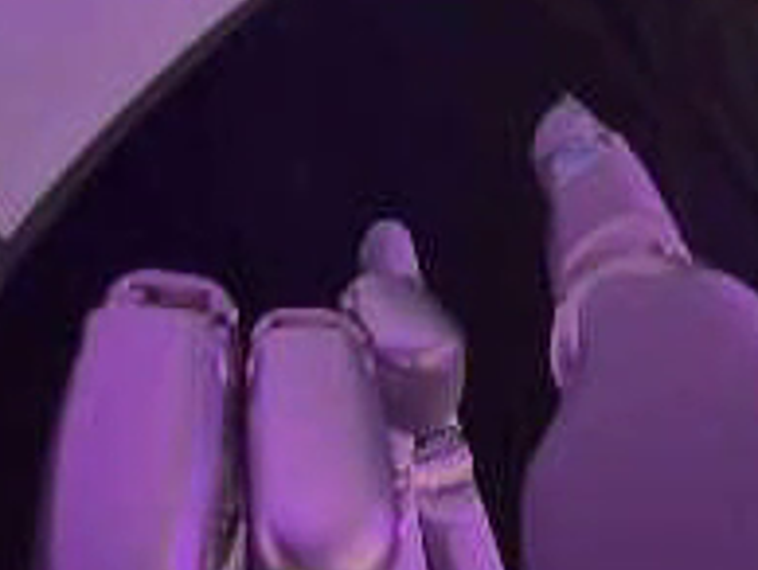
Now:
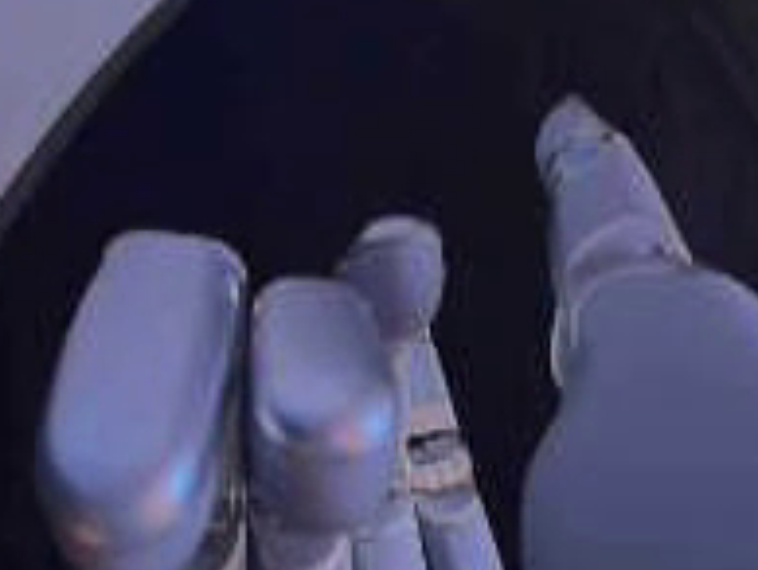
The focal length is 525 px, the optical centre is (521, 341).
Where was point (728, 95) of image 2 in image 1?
[726, 172]
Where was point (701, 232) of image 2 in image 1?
hidden
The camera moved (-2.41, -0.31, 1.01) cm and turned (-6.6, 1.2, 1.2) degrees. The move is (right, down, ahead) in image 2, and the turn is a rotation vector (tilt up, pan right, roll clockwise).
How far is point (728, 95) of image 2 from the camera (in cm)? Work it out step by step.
Same point in image 1: (726, 172)
Lens distortion: too large to triangulate
Depth ≈ 88.6 cm
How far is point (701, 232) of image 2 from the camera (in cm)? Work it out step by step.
Same point in image 1: hidden, so can't triangulate
Depth ≈ 80.5 cm
